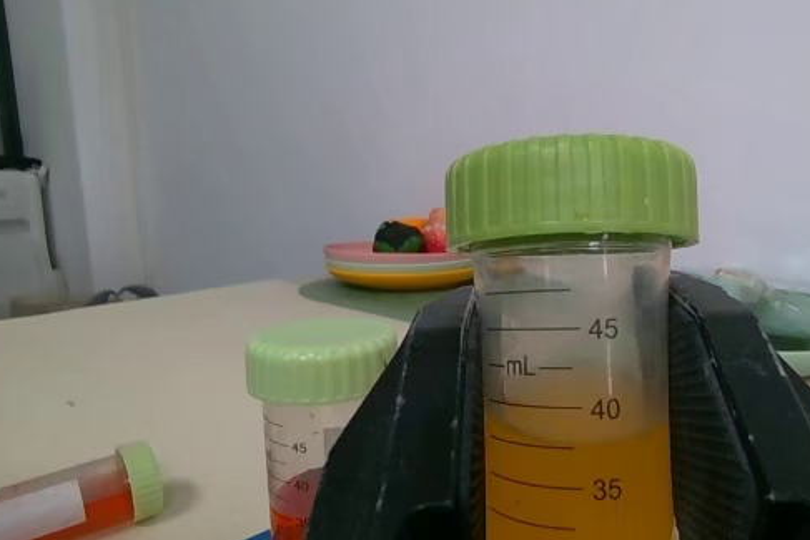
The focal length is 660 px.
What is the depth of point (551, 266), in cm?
8.3
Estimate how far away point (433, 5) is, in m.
0.804
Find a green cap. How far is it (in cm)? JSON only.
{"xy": [584, 181], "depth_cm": 7.9}
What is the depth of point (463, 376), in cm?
7.3
